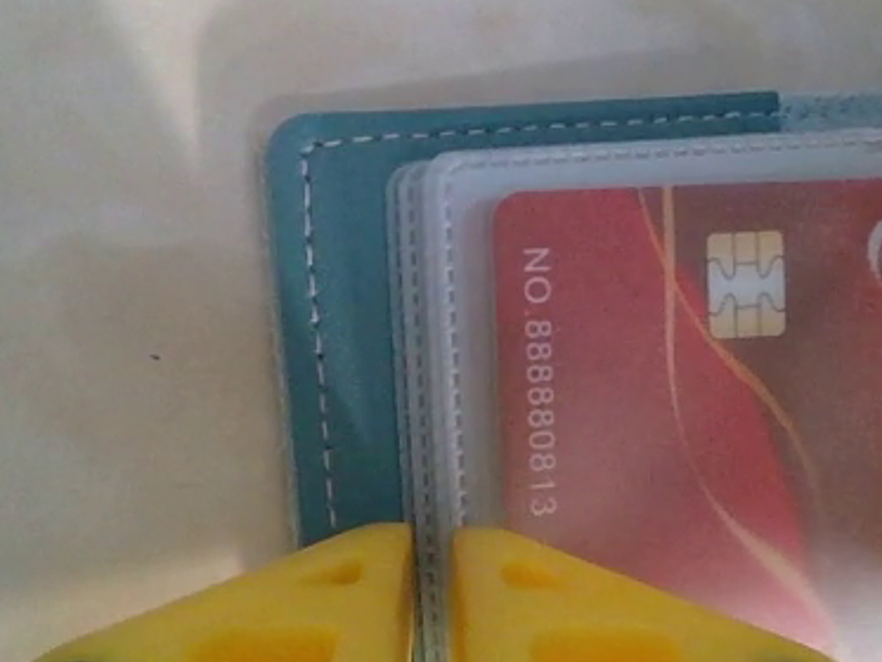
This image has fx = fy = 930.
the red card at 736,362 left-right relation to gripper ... right
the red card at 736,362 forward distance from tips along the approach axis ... 13mm
